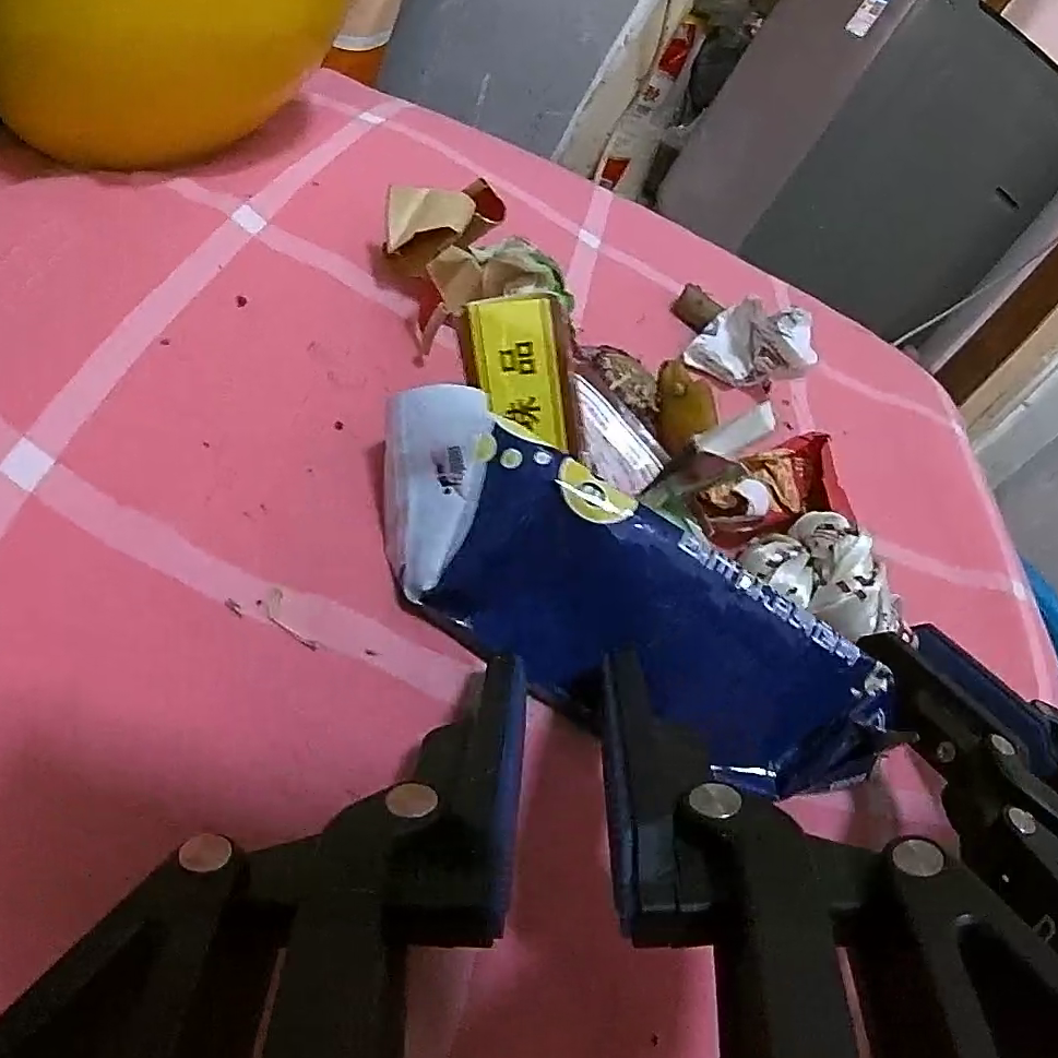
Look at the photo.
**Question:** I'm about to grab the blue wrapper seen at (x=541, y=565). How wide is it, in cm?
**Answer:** 4.2

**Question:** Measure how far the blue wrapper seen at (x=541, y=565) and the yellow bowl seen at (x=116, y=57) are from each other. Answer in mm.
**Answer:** 169

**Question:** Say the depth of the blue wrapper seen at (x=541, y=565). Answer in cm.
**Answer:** 12.2

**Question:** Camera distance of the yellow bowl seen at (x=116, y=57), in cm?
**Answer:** 11.7

